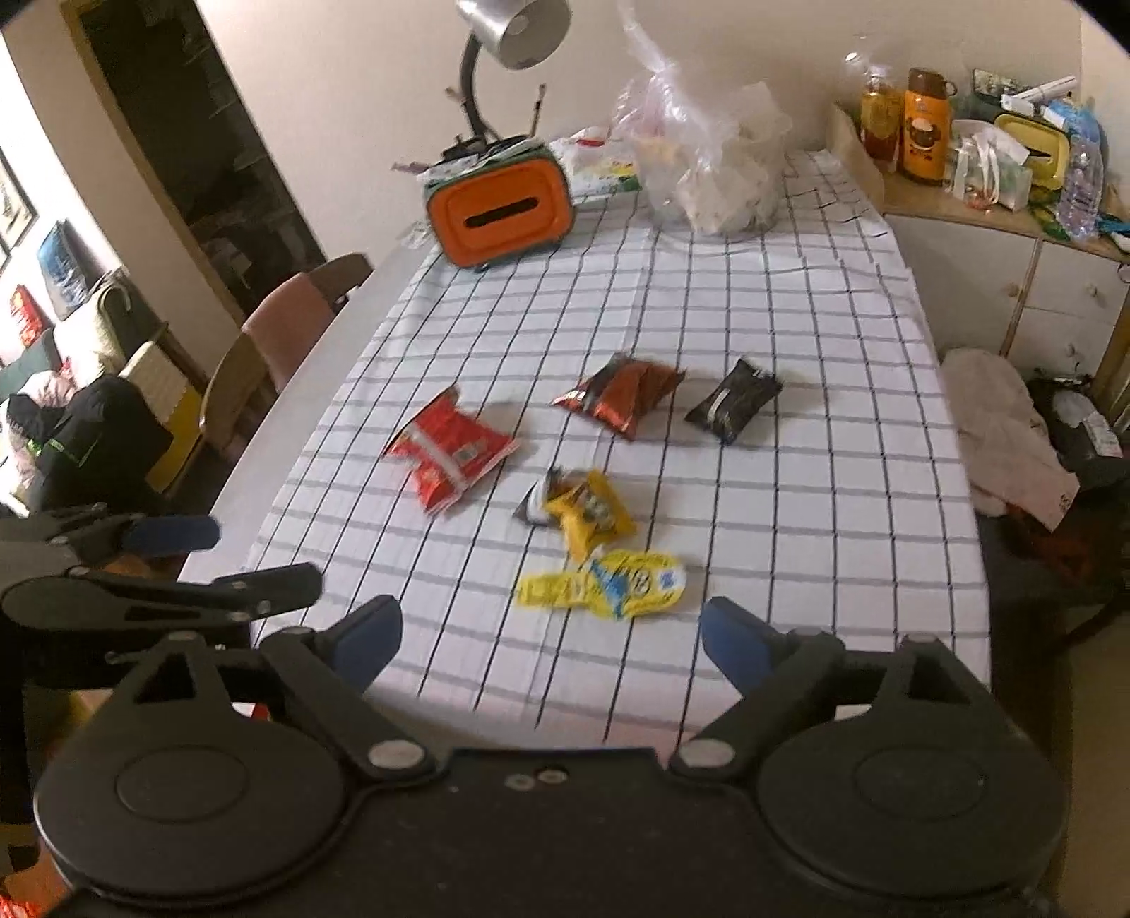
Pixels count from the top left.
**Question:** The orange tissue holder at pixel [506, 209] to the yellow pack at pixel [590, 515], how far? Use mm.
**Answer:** 457mm

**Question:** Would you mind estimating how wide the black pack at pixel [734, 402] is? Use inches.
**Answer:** 1.6in

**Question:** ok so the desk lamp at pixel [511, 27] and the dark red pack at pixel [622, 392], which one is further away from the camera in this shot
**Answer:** the desk lamp

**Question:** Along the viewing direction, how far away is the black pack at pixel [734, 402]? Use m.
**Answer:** 0.410m

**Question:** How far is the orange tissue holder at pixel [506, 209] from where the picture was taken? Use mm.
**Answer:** 620mm

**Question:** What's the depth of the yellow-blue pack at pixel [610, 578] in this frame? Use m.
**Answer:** 0.367m

